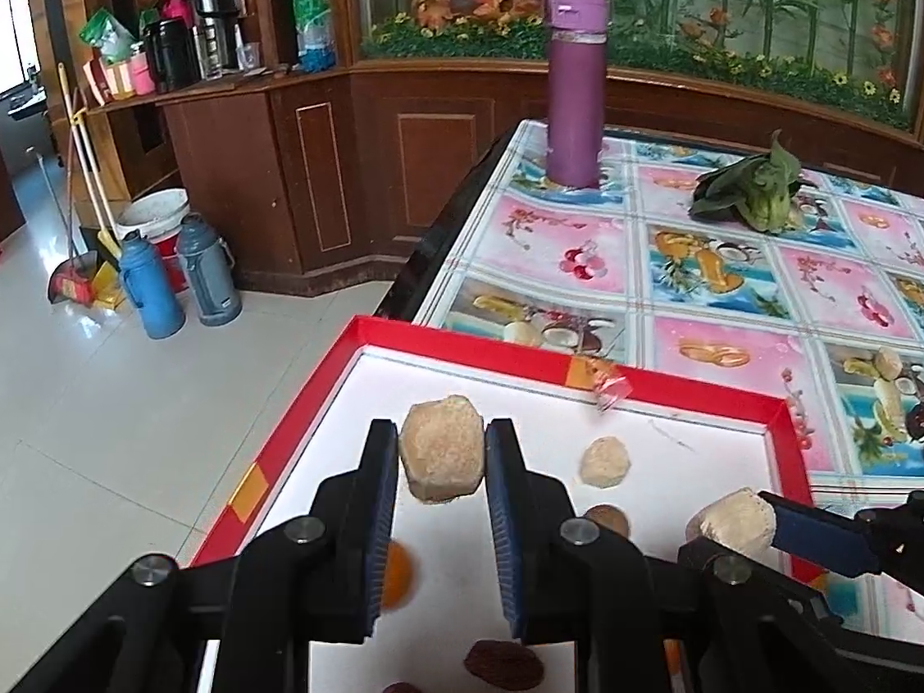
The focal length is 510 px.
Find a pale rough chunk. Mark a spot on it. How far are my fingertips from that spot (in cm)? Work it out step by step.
Where the fingertips would meet: at (435, 440), depth ≈ 13.1 cm
Pale rough chunk: at (440, 460), depth ≈ 11.1 cm
Ahead = object depth - fingertip depth = 11.1 - 13.1 = -2.0 cm
Right of the fingertips ≈ 0.1 cm
Down from the fingertips ≈ 0.0 cm
Straight-line distance = √(ahead² + right² + down²) = √((-2.0)² + 0.1² + 0.0²) = 2.0 cm
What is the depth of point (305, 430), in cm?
24.5
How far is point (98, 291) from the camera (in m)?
1.692
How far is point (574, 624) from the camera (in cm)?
6.4
